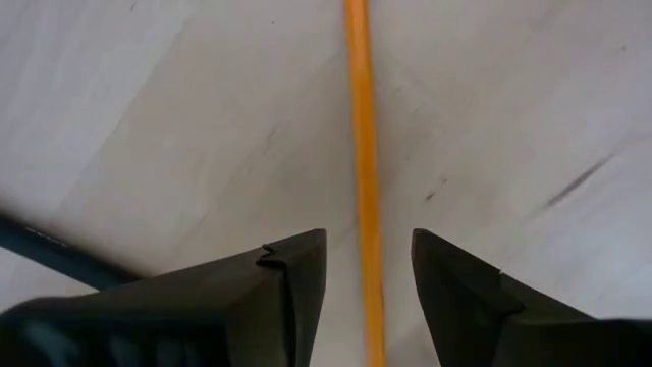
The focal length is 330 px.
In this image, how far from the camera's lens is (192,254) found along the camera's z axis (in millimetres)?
132

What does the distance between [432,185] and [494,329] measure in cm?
6.8

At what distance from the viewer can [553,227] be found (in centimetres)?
12.9

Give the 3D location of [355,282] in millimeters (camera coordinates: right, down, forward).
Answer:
(11, 39, 134)

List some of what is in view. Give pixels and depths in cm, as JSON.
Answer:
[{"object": "orange pencil", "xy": [361, 184], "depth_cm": 12.3}]

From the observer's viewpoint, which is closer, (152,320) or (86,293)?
(152,320)

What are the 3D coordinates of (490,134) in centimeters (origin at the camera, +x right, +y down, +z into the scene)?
(6.0, -1.9, 12.1)

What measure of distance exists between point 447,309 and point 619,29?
0.377 feet

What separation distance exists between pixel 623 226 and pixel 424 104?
3.70 inches

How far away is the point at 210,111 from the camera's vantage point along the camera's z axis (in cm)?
12.0

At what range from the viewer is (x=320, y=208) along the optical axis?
5.01 inches

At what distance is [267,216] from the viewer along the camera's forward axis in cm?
12.8

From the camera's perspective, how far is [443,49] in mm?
115

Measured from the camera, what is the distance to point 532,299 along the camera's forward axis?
6.4 cm

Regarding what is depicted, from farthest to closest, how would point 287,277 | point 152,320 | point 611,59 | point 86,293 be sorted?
1. point 86,293
2. point 611,59
3. point 287,277
4. point 152,320

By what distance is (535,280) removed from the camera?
13.4 cm

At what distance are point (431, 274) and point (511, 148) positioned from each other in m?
0.063

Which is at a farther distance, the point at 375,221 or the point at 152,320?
the point at 375,221
